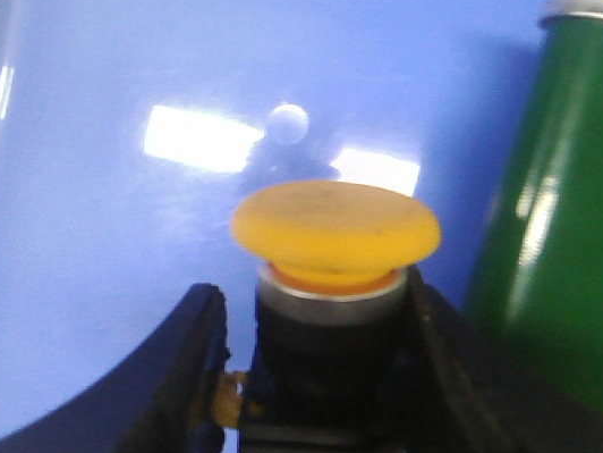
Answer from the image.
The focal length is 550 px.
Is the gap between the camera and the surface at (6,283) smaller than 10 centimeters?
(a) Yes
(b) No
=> (b) No
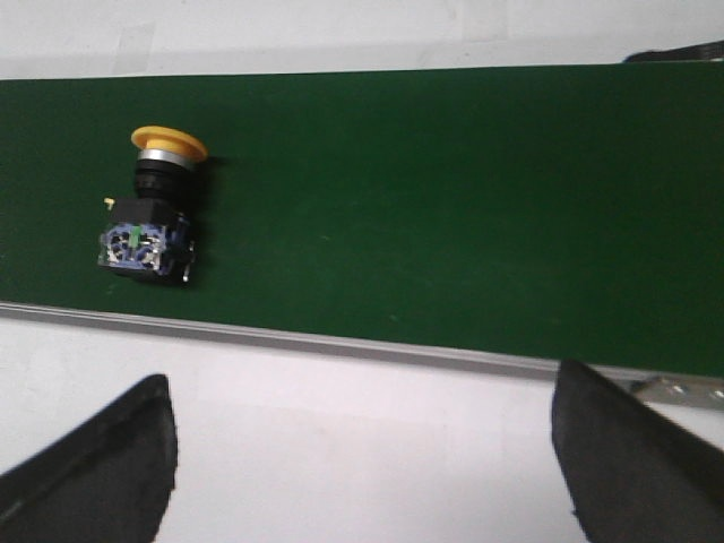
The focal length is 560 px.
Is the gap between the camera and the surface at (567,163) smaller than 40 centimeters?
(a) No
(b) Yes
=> (b) Yes
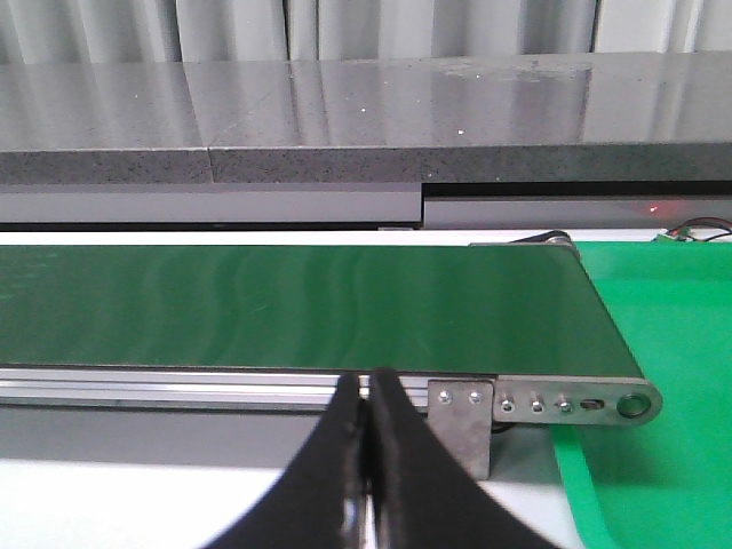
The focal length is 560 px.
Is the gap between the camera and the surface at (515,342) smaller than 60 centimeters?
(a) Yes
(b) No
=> (a) Yes
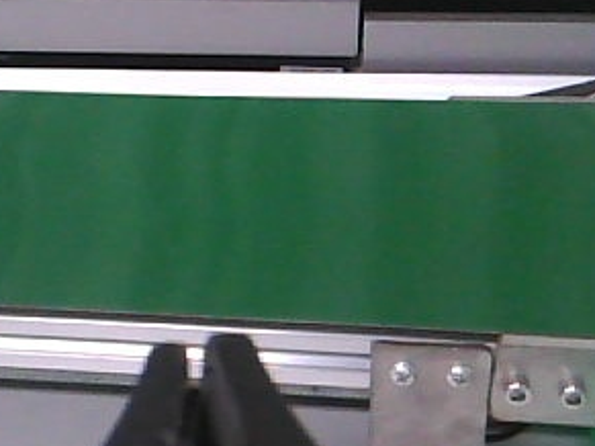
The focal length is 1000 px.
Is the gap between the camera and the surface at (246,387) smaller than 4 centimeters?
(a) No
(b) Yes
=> (a) No
